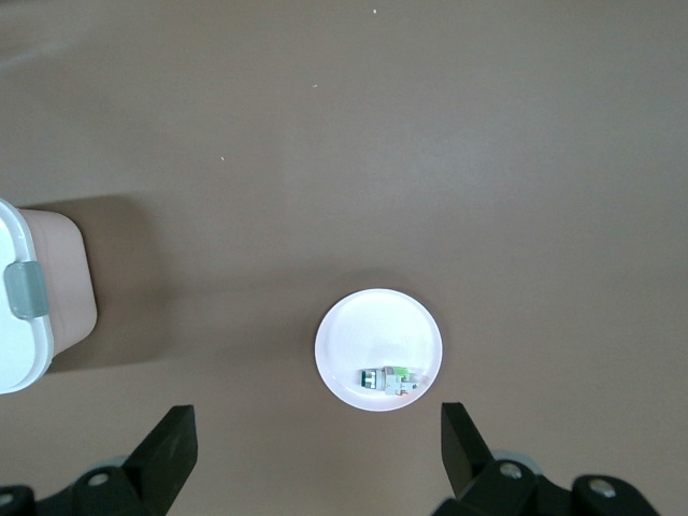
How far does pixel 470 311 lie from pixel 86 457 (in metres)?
0.644

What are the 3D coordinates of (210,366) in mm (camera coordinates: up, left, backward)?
(-162, 208, -632)

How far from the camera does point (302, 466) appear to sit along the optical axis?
2.118 feet

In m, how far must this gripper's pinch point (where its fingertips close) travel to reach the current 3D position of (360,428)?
0.512

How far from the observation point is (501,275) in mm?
600

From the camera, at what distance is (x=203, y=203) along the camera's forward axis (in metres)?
0.604

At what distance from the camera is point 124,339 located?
63.2 cm

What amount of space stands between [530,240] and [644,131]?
0.696ft

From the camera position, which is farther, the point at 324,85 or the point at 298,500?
the point at 298,500

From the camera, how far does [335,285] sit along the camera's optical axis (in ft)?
2.006

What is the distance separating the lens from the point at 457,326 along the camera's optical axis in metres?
0.612

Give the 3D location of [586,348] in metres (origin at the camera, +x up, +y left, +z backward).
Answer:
(-0.131, -0.353, -0.608)

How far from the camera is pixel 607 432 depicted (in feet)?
2.040

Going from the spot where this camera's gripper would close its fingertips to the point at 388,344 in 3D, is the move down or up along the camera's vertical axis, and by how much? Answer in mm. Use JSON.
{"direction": "down", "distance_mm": 65}

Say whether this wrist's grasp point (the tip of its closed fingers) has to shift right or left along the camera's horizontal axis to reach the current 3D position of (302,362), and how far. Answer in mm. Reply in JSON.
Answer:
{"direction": "left", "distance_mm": 55}

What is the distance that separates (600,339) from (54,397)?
0.839 m

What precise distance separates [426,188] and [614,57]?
12.09 inches

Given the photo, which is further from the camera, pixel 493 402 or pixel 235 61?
pixel 493 402

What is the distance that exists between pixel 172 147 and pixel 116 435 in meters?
0.457

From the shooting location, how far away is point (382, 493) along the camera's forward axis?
64.6 cm

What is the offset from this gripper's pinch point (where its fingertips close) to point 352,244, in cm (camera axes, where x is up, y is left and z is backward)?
(8.2, -1.9, -44.0)

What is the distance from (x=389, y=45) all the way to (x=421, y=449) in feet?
1.946

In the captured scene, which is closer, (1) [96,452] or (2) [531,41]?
(2) [531,41]

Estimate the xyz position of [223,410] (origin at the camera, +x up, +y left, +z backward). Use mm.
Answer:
(-232, 191, -640)

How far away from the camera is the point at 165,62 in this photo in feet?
1.910
